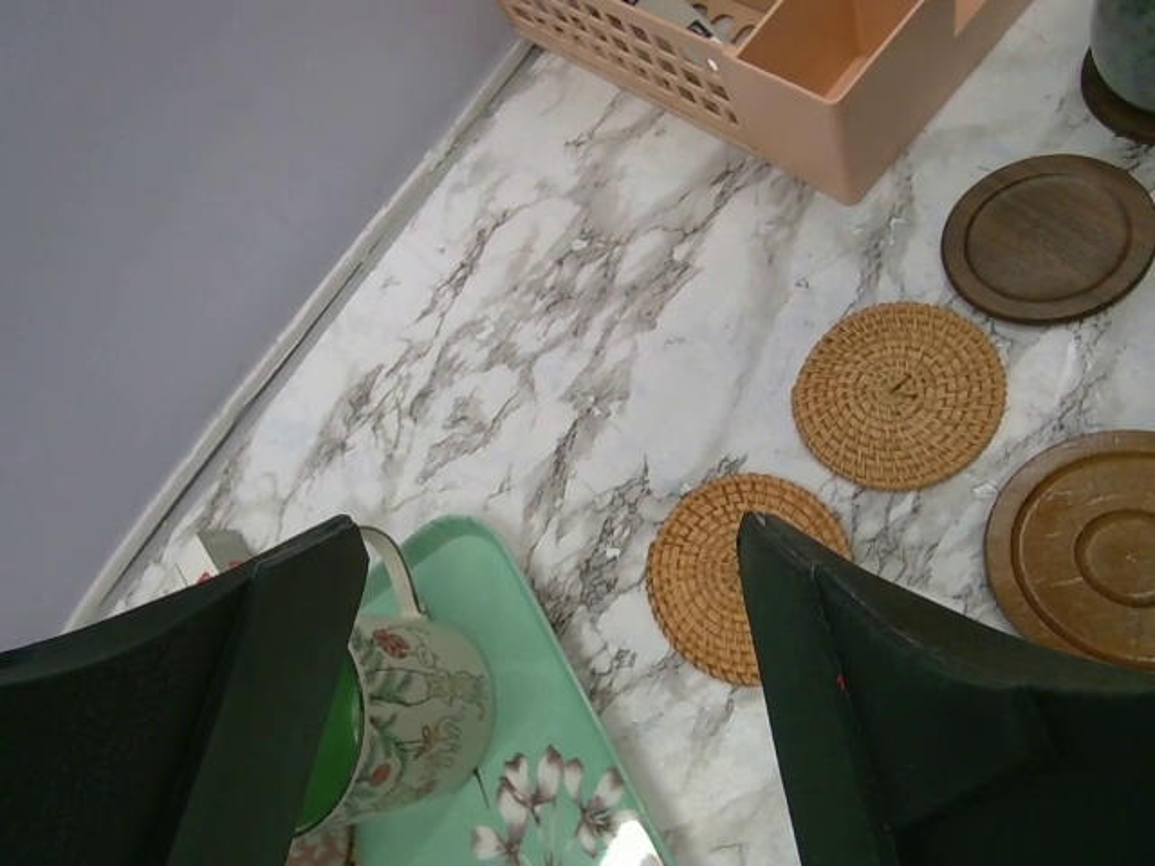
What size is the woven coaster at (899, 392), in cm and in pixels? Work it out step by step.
True size ≈ 9.8 cm
Edges: (898, 304), (898, 489)
Apparent size = 489 − 304 = 185 px
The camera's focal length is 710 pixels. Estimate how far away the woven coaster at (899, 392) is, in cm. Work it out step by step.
Depth = focal length × true size / apparent size = 710 × 9.8 / 185 = 37.6 cm
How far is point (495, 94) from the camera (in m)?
0.54
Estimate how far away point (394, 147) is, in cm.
54.5
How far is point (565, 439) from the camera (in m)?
0.44
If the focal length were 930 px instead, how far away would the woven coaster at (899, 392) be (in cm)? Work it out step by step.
Depth = focal length × true size / apparent size = 930 × 9.8 / 185 = 49.3 cm
